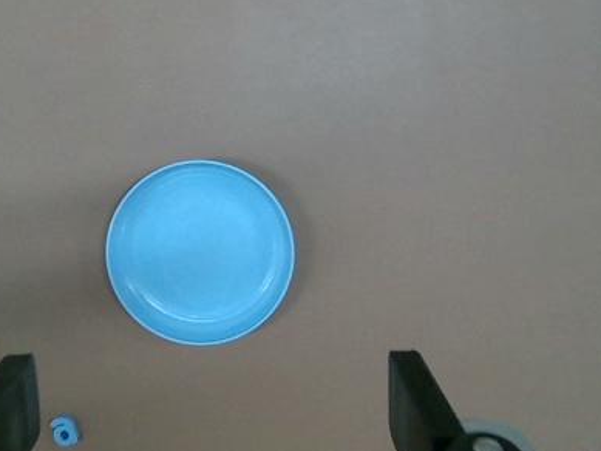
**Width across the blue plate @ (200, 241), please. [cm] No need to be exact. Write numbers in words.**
twenty centimetres

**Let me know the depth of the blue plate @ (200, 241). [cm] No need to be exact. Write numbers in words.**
sixty-five centimetres

